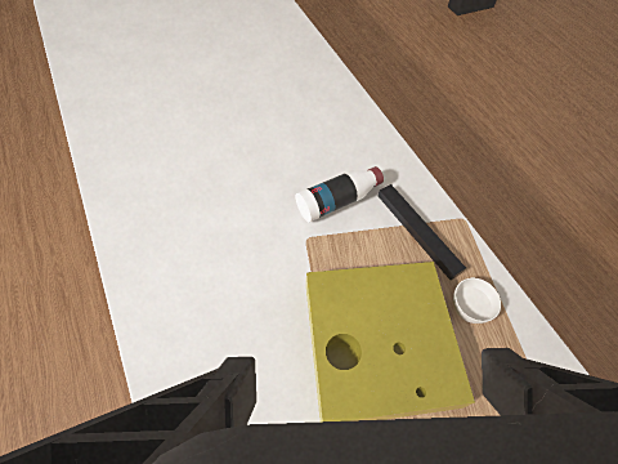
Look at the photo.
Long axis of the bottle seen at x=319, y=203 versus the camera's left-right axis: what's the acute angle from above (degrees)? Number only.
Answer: 29
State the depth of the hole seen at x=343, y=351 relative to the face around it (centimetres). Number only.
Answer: 4
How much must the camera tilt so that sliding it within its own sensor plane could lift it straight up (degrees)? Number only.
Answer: 58
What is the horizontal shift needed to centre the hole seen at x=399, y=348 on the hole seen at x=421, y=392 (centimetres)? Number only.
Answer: 5
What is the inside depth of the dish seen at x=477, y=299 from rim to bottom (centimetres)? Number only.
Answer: 2
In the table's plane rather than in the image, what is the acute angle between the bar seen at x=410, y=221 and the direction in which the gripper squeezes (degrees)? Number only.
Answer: 58
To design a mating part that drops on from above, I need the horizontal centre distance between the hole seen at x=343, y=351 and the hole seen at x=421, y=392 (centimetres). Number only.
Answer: 10
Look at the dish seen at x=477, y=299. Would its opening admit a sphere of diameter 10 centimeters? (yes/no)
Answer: No
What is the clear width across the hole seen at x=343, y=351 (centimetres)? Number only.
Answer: 4
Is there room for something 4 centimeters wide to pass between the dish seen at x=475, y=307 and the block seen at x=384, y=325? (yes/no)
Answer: No
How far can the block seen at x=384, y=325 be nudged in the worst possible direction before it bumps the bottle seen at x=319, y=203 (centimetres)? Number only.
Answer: 9
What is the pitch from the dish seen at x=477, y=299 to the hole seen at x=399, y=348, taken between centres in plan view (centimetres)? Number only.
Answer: 14
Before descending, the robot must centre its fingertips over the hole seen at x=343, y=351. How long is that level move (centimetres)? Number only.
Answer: 11
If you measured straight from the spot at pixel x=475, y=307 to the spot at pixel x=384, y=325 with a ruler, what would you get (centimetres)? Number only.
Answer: 15
